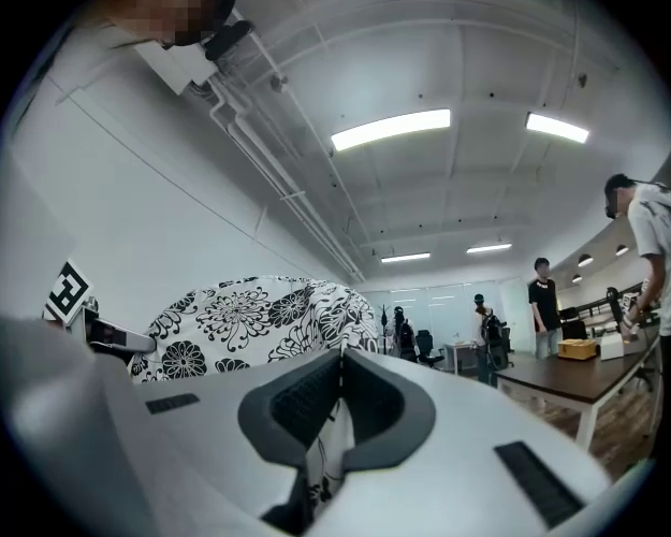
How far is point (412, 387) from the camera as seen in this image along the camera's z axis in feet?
0.19

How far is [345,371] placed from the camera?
3.79 inches

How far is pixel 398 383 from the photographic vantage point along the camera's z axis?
0.201 ft

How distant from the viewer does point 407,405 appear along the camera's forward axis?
0.155ft

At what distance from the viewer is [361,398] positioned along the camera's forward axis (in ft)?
0.26

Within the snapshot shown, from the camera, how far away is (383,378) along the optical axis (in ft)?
0.22

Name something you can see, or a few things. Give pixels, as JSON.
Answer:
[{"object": "cushion", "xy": [252, 316]}]
